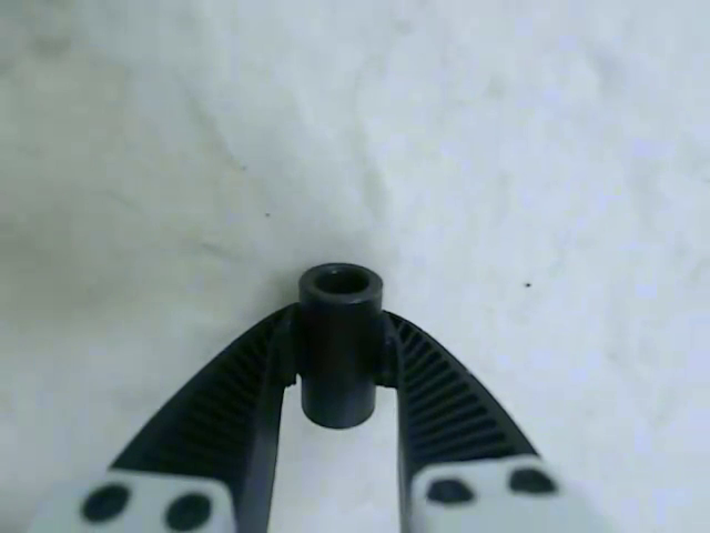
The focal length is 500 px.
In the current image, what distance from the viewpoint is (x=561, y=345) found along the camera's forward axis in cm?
13.8

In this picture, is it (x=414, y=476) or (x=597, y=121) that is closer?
(x=414, y=476)

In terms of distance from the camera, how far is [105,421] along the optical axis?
138mm

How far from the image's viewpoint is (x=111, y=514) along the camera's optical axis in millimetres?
70

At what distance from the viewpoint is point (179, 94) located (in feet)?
0.37

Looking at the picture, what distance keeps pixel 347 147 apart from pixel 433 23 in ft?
0.11

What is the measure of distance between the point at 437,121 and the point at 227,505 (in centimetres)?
9.0

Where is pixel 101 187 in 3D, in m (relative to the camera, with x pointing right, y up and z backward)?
(-0.062, 0.019, -0.119)

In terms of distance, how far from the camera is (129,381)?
13.4 centimetres

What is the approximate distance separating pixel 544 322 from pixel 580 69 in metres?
0.06

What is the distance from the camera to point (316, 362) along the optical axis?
119 mm

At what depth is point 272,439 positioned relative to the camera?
0.10 m

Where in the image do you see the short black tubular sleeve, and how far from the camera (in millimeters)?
(341,378), 119 millimeters

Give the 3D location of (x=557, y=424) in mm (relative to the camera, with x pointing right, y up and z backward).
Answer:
(57, -46, -146)

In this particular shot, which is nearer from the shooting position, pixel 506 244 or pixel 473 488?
pixel 473 488

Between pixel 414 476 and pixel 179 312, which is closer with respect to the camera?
pixel 414 476

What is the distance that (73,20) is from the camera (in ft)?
0.36

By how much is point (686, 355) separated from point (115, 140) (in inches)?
6.27
